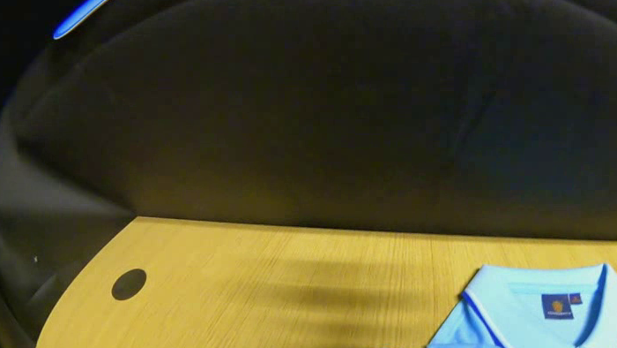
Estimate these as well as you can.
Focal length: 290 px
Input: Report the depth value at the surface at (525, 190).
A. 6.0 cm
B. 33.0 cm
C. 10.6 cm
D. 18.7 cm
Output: D.
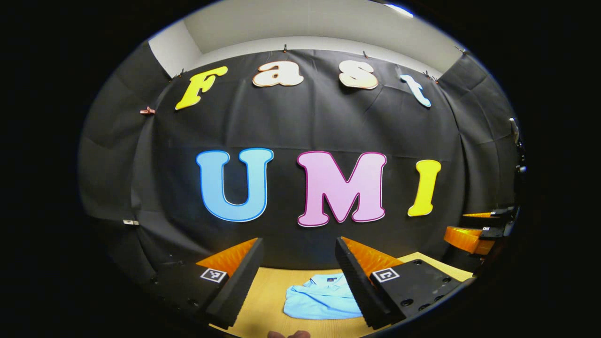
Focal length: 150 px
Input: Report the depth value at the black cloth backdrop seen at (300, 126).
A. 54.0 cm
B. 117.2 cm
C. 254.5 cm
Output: A.
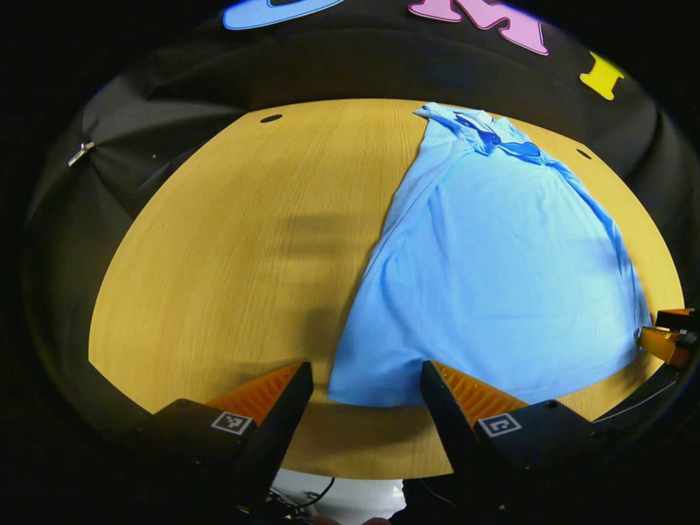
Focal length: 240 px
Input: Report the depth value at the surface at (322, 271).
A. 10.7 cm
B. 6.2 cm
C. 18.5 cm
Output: C.
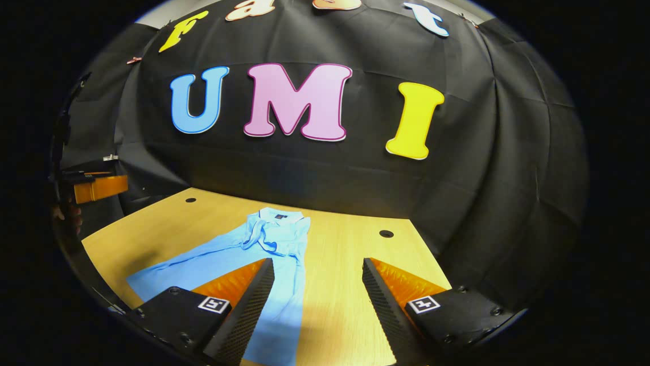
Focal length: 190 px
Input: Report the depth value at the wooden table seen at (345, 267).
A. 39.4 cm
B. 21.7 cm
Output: A.
